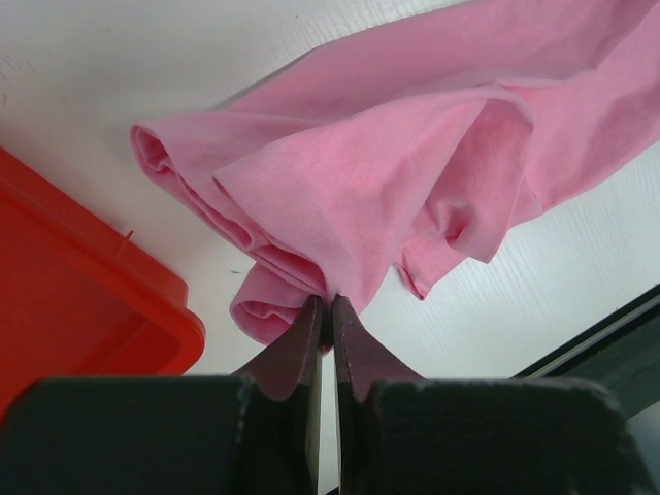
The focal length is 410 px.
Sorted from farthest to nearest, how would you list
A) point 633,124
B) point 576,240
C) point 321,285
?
point 576,240 → point 633,124 → point 321,285

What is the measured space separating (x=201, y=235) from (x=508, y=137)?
22.1 centimetres

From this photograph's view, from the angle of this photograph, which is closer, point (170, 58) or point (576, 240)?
point (170, 58)

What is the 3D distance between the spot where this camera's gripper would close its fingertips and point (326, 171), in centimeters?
5.8

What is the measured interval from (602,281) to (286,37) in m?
0.358

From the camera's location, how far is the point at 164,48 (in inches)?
9.47

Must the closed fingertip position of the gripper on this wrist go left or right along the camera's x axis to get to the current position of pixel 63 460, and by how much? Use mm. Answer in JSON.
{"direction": "left", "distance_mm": 18}

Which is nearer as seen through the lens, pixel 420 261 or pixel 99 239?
pixel 99 239

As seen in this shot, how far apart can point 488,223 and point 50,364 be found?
0.344 m

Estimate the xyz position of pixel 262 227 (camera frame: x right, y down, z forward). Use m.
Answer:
(-0.025, -0.013, 0.156)

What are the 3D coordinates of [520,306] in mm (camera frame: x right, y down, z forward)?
(183, 43, 378)

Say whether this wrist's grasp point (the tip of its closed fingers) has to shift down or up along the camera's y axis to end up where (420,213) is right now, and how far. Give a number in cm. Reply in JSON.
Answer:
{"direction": "up", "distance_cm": 5.0}

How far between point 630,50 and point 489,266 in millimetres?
183

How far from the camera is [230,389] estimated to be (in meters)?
0.034

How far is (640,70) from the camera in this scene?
0.928ft

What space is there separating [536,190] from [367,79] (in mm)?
157

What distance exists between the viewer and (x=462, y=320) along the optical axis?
1.220ft

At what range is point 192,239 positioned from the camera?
29.4cm

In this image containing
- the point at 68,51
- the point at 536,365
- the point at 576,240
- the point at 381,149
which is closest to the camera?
the point at 381,149

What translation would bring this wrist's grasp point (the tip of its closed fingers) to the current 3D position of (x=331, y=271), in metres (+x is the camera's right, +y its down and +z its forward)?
(0.004, -0.013, 0.006)

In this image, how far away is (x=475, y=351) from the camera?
39.2 centimetres

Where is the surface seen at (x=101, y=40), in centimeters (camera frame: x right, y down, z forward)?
(-13.0, -12.8, 23.3)

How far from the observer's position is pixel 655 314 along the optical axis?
0.417 metres

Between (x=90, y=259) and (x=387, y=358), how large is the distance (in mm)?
187

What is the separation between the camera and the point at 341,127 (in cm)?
17.7

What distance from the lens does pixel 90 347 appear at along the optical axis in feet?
1.017
